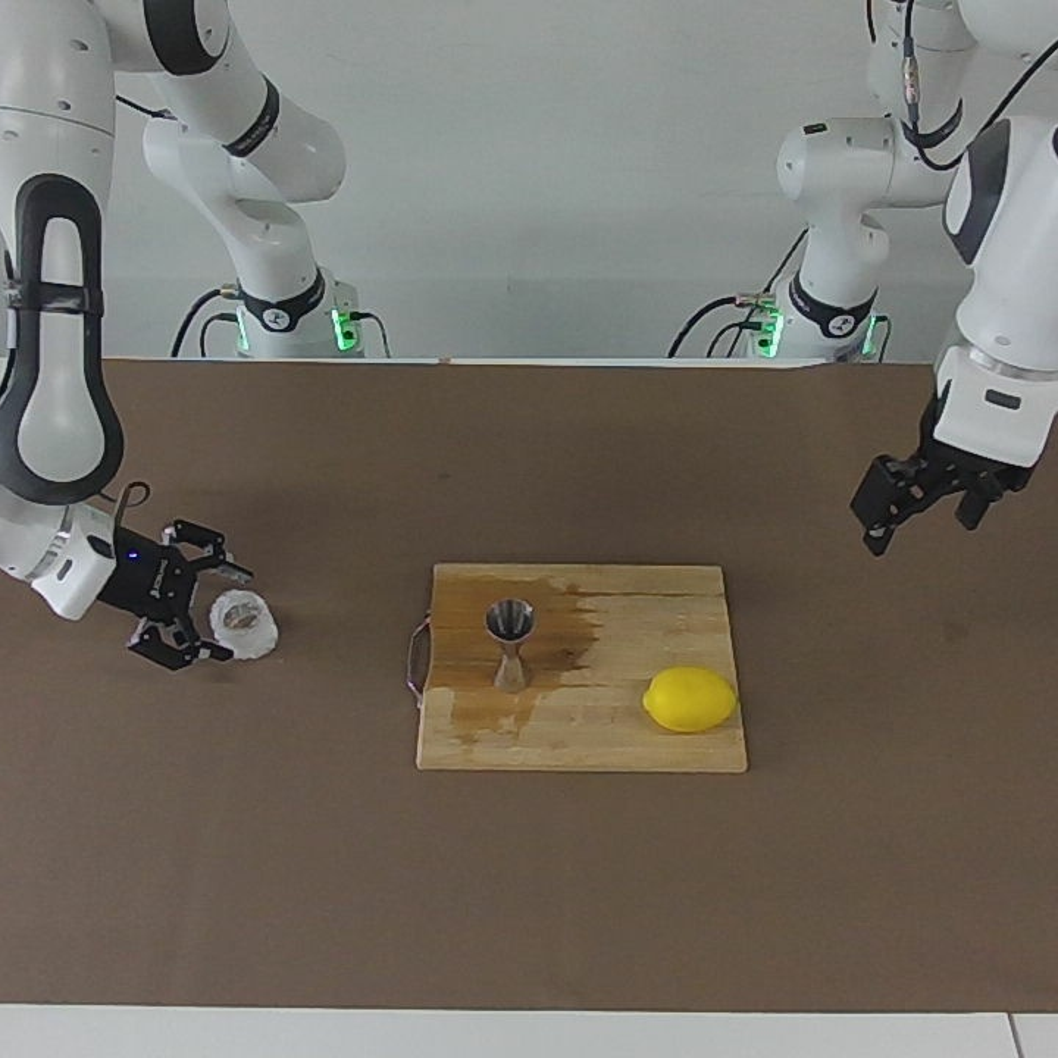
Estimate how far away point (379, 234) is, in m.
1.821
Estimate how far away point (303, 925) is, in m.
0.817
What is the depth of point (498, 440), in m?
1.169
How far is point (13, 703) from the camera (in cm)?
93.8
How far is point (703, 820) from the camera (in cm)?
87.8
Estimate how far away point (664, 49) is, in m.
1.530
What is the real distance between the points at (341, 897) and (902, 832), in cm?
53.6
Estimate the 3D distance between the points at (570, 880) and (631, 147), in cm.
134.0
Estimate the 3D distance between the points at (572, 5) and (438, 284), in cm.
62.6
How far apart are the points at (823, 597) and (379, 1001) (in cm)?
62.0
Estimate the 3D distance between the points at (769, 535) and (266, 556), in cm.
59.4
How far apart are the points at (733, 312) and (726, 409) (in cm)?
29.9
